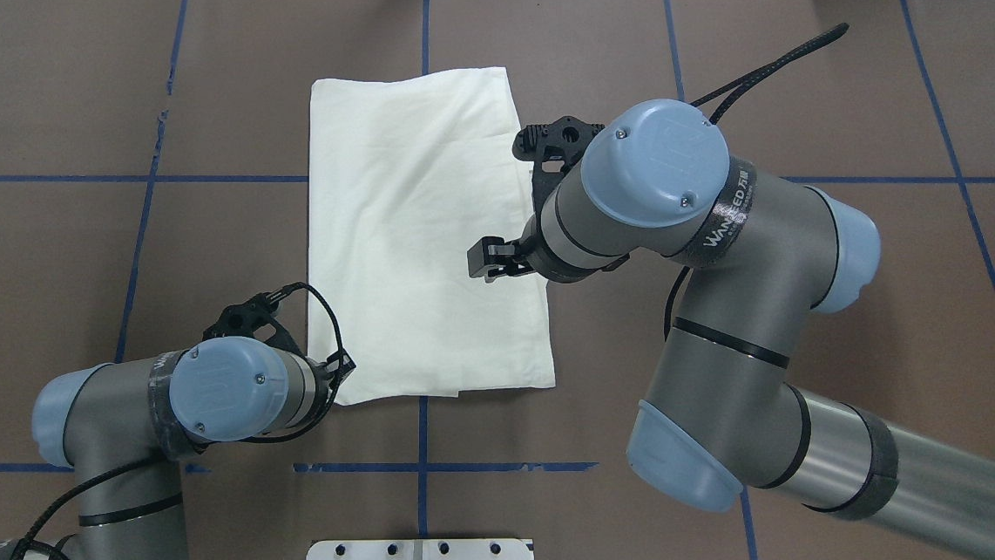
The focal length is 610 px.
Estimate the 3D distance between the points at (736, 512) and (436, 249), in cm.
49.7
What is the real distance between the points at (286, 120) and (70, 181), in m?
0.32
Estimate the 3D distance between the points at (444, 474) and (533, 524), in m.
0.12
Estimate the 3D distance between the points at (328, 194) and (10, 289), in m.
0.45
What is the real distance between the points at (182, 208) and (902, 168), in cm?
107.1
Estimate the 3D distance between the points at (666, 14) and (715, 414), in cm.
83.3
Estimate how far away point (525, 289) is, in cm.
82.8
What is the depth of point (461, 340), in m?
0.80
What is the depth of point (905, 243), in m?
0.87
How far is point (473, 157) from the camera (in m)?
0.91
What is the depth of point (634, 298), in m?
0.84
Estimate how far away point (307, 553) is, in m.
0.71
